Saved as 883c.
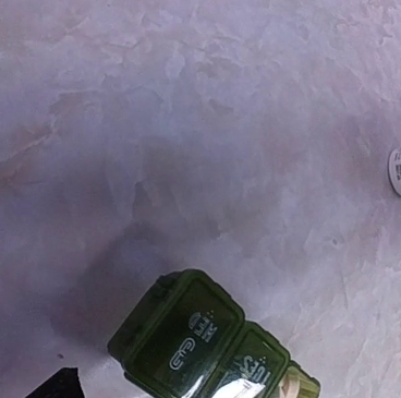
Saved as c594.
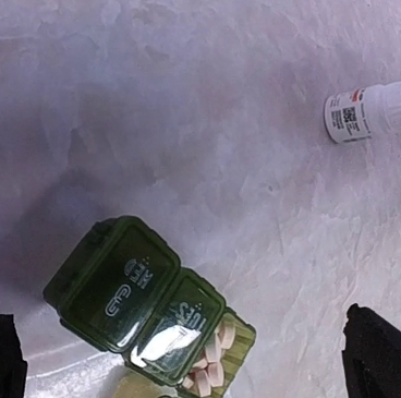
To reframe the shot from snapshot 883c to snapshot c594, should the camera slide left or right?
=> right
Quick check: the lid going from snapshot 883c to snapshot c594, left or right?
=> left
